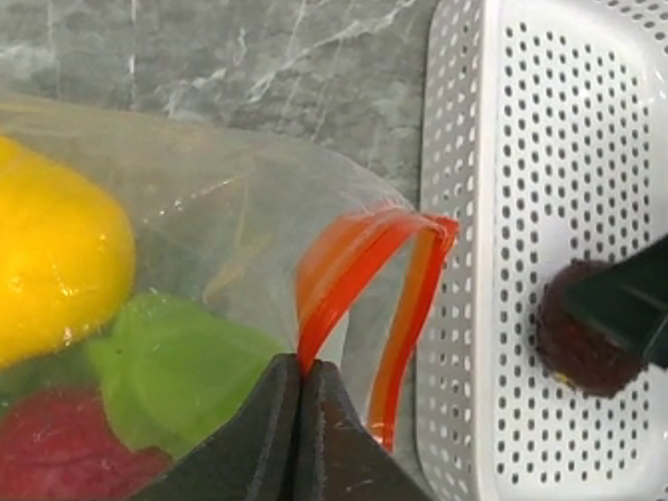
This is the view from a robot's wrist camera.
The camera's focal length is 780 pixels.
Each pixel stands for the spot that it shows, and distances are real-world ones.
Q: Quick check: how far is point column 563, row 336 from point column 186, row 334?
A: 21.9 cm.
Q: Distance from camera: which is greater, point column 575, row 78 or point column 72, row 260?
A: Point column 575, row 78.
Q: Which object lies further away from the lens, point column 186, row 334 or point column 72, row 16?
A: Point column 72, row 16.
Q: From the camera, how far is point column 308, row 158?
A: 39.0 cm.
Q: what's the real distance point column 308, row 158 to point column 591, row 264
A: 17.2 cm.
